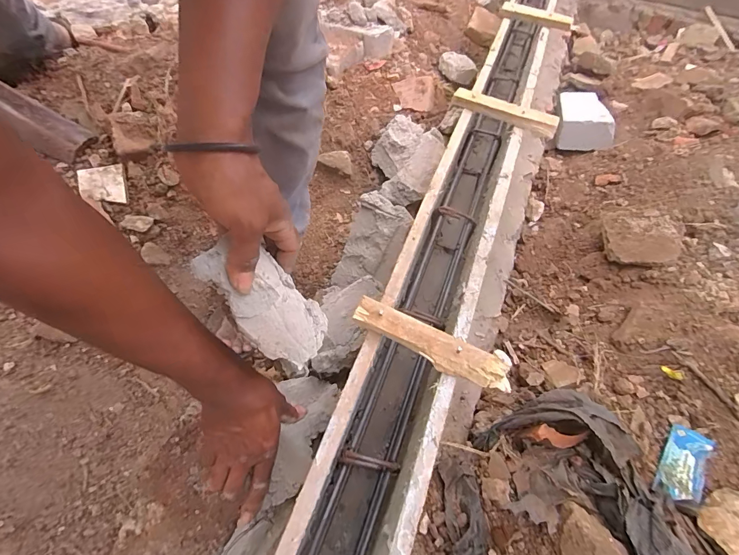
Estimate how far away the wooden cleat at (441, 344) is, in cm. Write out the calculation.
Edge pixels: (353, 313), (507, 376)
Real size ≈ 17.9 cm
Size in pixels = √((507 - 353)² + (376 - 313)²) = 166 px
Focal length ≈ 380 px
Depth = focal length · real size / size in pixels = 380 · 17.9 / 166 = 41.0 cm
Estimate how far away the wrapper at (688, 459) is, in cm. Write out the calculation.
Edge pixels: (692, 429), (674, 501)
Real size ≈ 8.9 cm
Size in pixels = √((692 - 674)² + (501 - 429)²) = 74 px
Depth = focal length · real size / size in pixels = 380 · 8.9 / 74 = 45.7 cm
